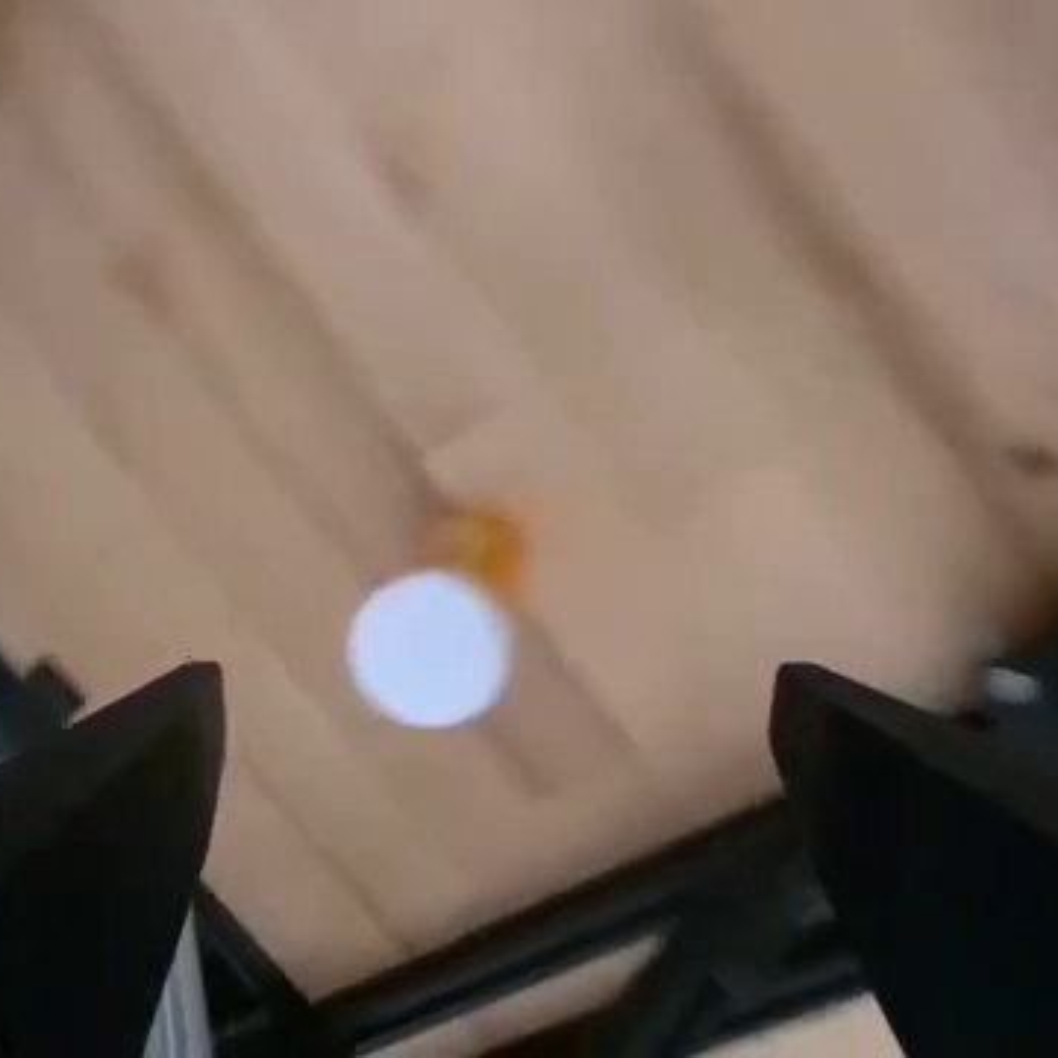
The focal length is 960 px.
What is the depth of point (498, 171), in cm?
27.4
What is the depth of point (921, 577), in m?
0.287
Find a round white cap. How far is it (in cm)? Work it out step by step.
Pixel: (430, 633)
Opposite edges: (348, 649), (509, 649)
Size in pixels = 509 - 348 = 161 px
True size ≈ 4.4 cm
Depth = focal length * true size / size in pixels = 960 * 4.4 / 161 = 26.2 cm
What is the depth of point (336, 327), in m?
0.301
